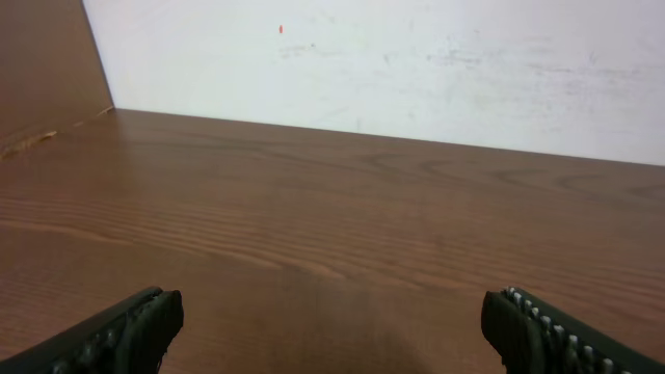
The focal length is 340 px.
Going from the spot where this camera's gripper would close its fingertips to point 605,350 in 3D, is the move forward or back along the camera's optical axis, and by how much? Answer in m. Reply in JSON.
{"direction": "back", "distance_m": 0.034}

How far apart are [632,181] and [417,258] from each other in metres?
0.417

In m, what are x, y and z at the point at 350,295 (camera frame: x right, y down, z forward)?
(0.014, 0.097, 0.304)

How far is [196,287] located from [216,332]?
0.055 metres

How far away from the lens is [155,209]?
0.400m

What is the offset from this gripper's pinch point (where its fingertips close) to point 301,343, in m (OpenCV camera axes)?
(-0.025, 0.088, 0.168)

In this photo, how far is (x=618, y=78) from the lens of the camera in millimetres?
508

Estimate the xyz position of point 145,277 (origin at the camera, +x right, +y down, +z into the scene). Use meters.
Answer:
(-0.175, 0.083, 0.310)

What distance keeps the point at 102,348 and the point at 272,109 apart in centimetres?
58.5

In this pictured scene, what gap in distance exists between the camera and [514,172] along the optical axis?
1.705 ft

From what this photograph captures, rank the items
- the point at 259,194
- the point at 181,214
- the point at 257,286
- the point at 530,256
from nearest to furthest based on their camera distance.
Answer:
the point at 257,286 < the point at 530,256 < the point at 181,214 < the point at 259,194

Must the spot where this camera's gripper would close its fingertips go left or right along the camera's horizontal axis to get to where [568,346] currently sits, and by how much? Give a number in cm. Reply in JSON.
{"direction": "right", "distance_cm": 4.9}

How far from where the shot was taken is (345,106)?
59.6 cm

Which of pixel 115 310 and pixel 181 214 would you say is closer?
pixel 115 310

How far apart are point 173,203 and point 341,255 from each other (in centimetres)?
22.0

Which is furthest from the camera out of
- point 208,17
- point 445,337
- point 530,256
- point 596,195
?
point 208,17

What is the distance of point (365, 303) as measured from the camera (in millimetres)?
297

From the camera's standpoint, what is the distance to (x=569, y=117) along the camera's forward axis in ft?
1.794

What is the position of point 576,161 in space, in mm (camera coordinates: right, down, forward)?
(409, -44, 567)

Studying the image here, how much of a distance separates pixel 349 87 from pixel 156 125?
357 millimetres

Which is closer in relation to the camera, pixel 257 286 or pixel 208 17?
pixel 257 286

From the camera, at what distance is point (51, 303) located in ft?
0.925

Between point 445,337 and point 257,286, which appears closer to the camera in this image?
point 445,337

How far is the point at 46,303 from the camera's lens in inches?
11.09

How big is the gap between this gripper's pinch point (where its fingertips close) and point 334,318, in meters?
0.203

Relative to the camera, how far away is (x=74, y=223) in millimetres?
369

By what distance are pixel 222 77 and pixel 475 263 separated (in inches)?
20.21
